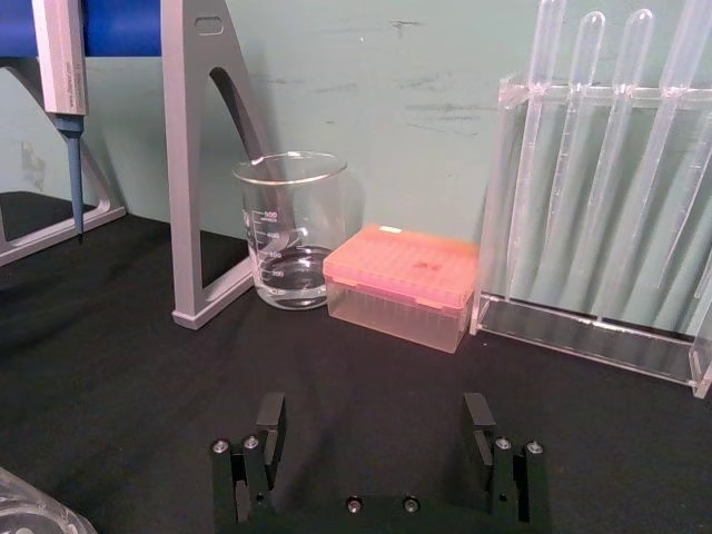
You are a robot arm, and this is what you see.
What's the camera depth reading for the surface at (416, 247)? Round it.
37 centimetres
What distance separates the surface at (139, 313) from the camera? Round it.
39 centimetres
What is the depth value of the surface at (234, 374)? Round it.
32 centimetres
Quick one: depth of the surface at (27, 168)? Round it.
68 centimetres
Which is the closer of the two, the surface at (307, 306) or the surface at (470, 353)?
The surface at (470, 353)
